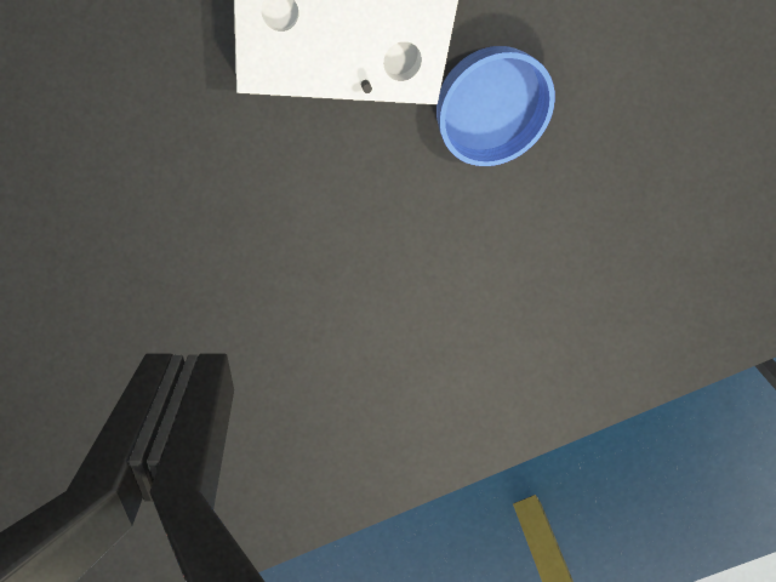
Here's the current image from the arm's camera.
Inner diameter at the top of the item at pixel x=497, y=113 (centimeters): 6.2 cm
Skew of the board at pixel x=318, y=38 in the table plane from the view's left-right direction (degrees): 8 degrees
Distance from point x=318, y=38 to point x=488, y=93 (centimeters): 10.7 cm
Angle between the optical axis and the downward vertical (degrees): 43 degrees
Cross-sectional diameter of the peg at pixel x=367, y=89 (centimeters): 0.5 cm
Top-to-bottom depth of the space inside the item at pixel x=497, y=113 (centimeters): 1.3 cm
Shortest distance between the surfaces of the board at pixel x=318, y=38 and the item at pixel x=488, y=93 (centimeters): 0.5 cm
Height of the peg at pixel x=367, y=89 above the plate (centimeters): 0.6 cm
